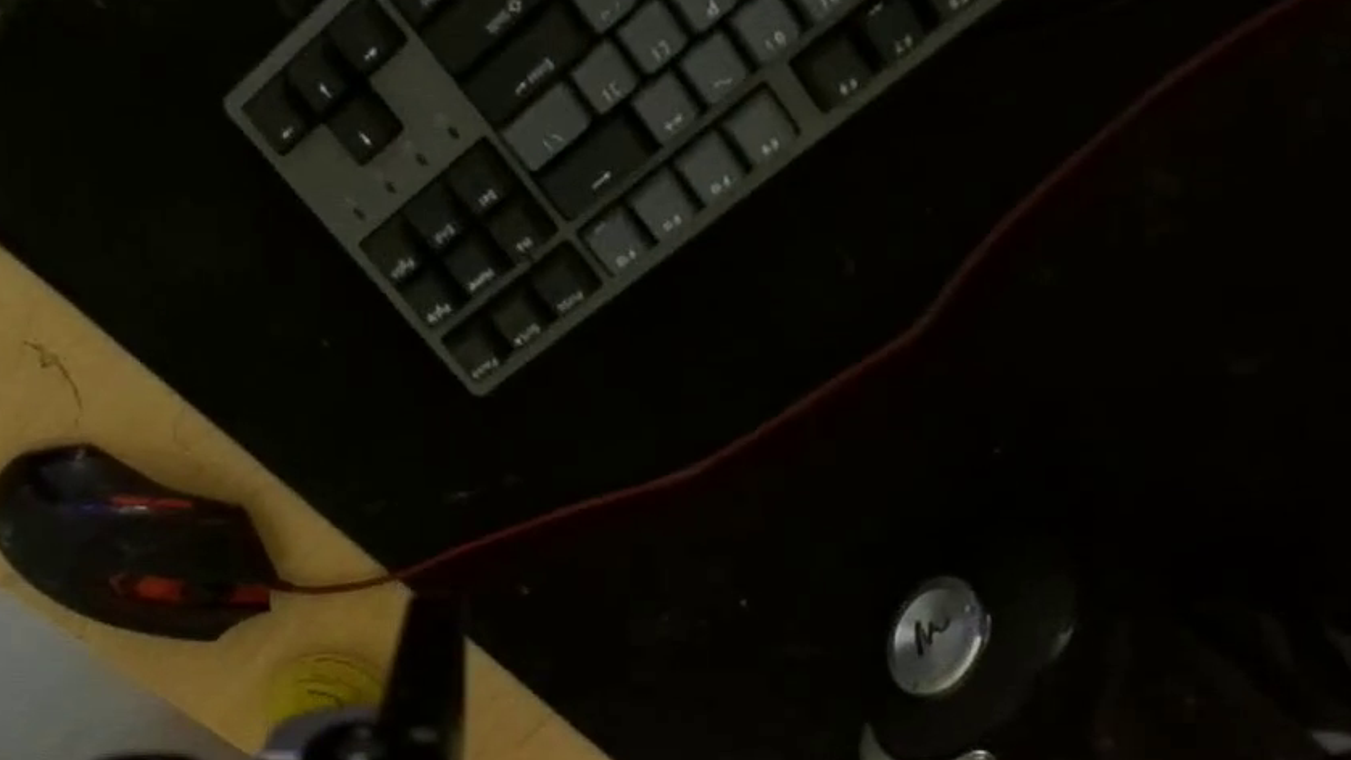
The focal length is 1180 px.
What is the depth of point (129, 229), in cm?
42.6
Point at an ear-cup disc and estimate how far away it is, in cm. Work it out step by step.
Position in the image: (941, 636)
Edge pixels: (907, 694), (966, 584)
Size in the image = √((966 - 907)² + (694 - 584)²) = 125 px
Actual size ≈ 4.5 cm
Distance = focal length · actual size / size in the image = 1180 · 4.5 / 125 = 42.5 cm
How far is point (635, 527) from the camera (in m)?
0.480
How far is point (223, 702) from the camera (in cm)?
53.8
